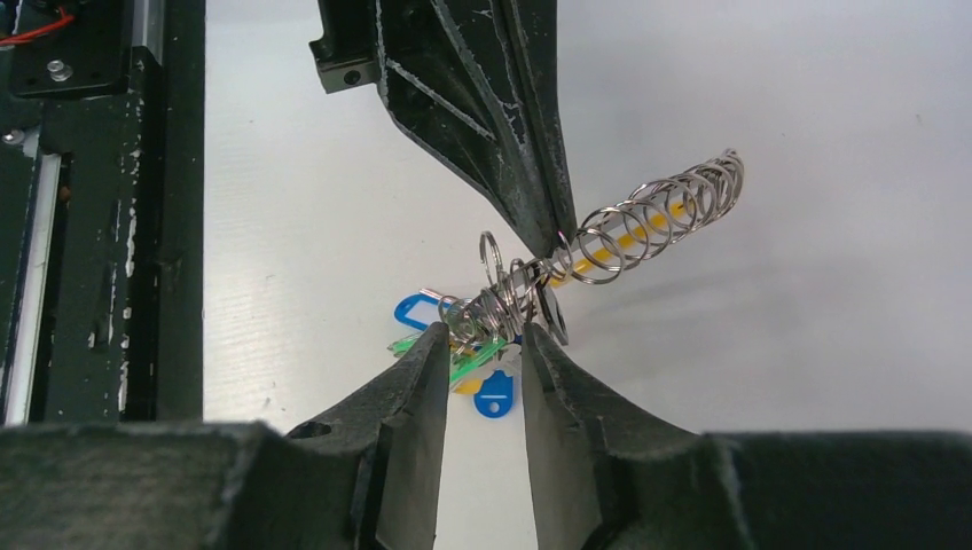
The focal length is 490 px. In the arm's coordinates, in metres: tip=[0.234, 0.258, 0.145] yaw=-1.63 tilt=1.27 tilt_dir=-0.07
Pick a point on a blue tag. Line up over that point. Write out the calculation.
Blue tag: pixel (494, 398)
Spot straight below the gripper: (483, 341)
Error right in the picture ≈ 0.009 m
Error up in the picture ≈ 0.000 m
Picture right, in the arm's axes = (cos(yaw), sin(yaw)) = (cos(-1.63), sin(-1.63)) = (-0.059, -0.998)
Picture up, in the arm's axes = (-sin(yaw), cos(yaw)) = (0.998, -0.059)
Move = error right × picture right + error up × picture up = 0.009 × (-0.059, -0.998) + 0.000 × (0.998, -0.059) = (-0.001, -0.009) m
New position = tip + move = (0.234, 0.258) + (-0.001, -0.009) = (0.233, 0.249) m
Distance to move = √((-0.001)² + (-0.009)²) = 0.009 m
Lined up already (within 0.02 m)? 0.009 < 0.02, so yes
